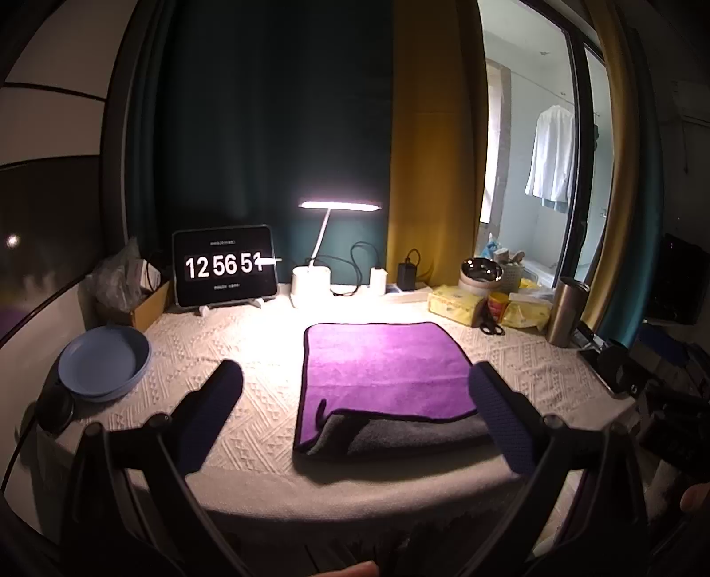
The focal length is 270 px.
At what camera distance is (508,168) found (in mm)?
2043

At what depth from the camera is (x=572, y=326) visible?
1.511 feet

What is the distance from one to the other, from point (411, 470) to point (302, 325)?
36.1 centimetres

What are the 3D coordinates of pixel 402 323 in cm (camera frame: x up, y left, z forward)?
(-7.9, -10.8, 58.5)

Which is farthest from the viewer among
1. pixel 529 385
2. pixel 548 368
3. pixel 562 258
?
pixel 562 258

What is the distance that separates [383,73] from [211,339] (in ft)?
2.31

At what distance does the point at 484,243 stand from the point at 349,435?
2.48 meters

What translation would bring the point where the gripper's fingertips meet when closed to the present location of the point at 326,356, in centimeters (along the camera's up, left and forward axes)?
(-8.3, 4.4, 32.3)

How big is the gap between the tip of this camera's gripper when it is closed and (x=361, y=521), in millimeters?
212

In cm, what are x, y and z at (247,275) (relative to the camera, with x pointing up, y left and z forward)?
(2.7, 24.5, 60.3)

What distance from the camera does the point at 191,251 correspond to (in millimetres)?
537

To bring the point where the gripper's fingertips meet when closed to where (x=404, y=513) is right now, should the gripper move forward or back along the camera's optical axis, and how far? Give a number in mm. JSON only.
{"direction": "forward", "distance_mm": 76}

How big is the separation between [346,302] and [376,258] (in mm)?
146

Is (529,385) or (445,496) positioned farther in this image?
(529,385)

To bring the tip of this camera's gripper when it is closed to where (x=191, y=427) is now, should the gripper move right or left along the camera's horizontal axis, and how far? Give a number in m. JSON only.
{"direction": "left", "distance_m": 0.049}

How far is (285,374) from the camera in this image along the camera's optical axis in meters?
0.41

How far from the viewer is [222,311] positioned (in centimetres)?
55.9

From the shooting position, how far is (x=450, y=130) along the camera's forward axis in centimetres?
56.5

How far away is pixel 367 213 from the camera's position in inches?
25.95

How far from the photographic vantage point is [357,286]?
725 mm

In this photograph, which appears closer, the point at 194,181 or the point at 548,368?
the point at 548,368

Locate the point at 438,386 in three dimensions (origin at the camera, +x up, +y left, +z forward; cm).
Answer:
(-15.6, -13.4, 39.4)

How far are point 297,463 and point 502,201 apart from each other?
2.60m

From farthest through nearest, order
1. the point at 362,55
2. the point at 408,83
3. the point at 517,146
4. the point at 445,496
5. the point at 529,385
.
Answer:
the point at 517,146 → the point at 408,83 → the point at 362,55 → the point at 529,385 → the point at 445,496

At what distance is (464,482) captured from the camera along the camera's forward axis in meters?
0.23

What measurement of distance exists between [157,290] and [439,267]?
27.99 inches

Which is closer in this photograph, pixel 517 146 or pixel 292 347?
pixel 292 347
